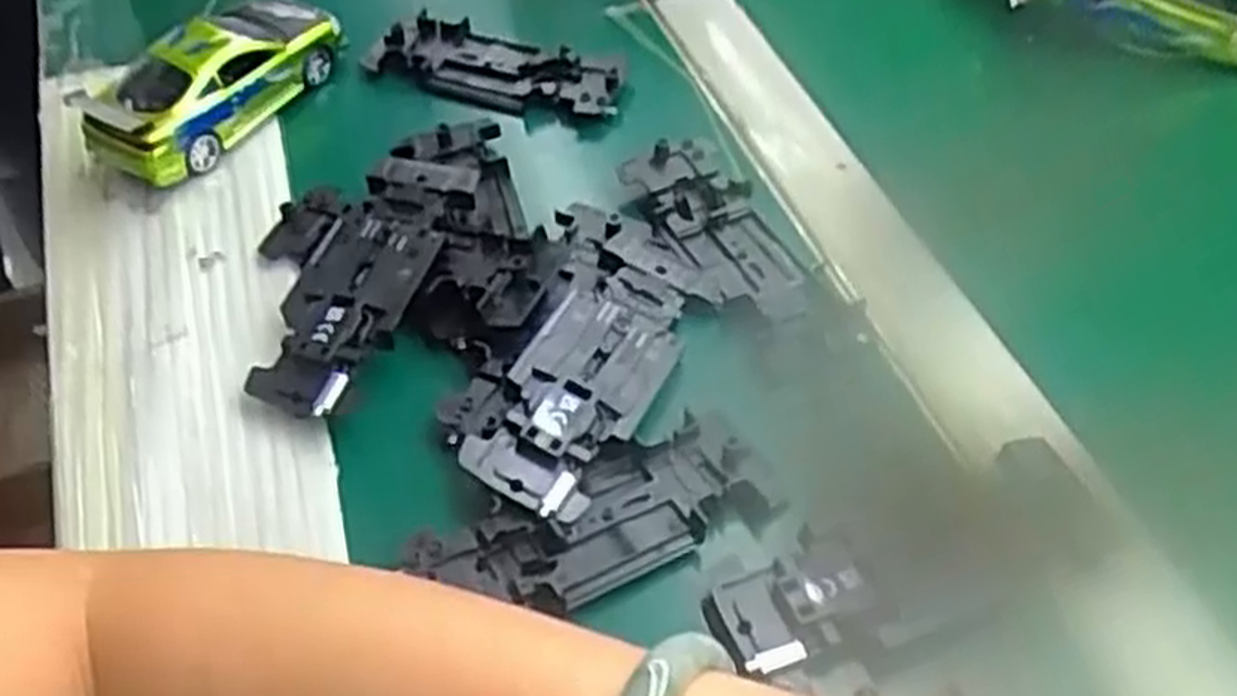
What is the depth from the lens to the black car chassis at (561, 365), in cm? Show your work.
Edge pixels: (650, 226), (497, 494)
Real size across the line of sight ≈ 11.3 cm
Size in the image = √((650 − 497)² + (494 − 226)²) = 309 px
Focal length ≈ 1110 px
Depth = focal length × real size ÷ size in the image = 1110 × 11.3 ÷ 309 = 40.6 cm
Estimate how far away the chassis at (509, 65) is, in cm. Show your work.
Edge pixels: (373, 45), (617, 113)
Real size across the line of sight ≈ 12.1 cm
Size in the image = √((617 − 373)² + (113 − 45)²) = 253 px
Depth = focal length × real size ÷ size in the image = 1110 × 12.1 ÷ 253 = 53.1 cm
